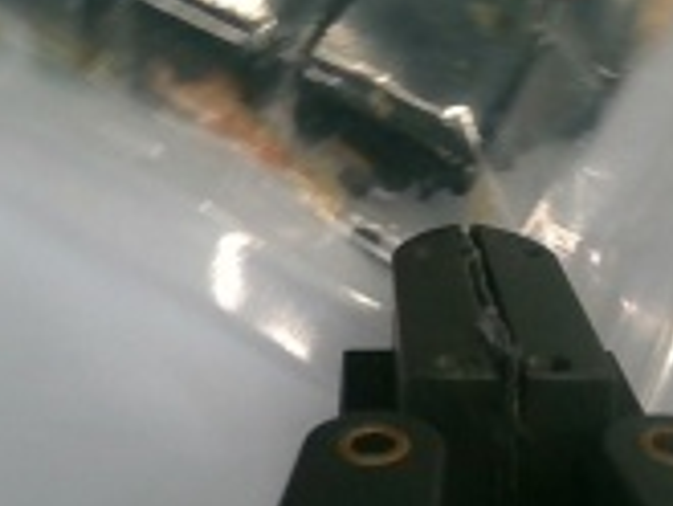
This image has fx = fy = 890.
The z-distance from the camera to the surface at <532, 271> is 0.093 m.
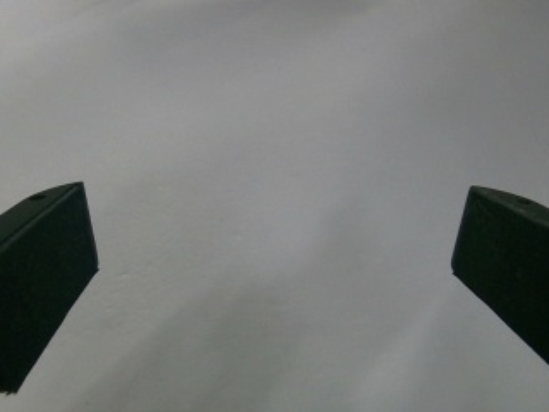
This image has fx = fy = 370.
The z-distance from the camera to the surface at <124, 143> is 0.175 m.
